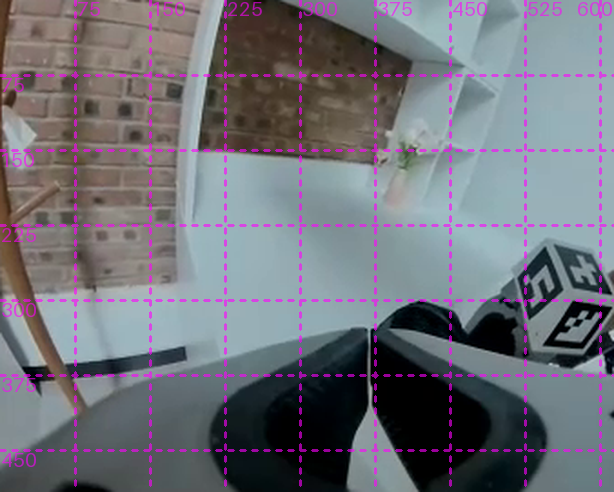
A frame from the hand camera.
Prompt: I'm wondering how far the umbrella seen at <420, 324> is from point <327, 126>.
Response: 79.1 cm

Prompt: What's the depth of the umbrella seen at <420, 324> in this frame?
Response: 26.5 cm

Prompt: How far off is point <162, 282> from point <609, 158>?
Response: 174.4 cm

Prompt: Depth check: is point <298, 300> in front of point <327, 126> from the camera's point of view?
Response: yes

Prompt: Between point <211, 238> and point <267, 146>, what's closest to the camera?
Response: point <211, 238>

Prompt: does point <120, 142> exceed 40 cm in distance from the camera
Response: yes

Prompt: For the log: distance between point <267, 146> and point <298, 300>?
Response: 57.7 cm

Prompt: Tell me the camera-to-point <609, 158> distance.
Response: 63.5 cm

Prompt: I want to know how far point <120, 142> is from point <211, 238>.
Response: 41.7 cm

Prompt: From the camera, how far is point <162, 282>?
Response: 93.0 cm

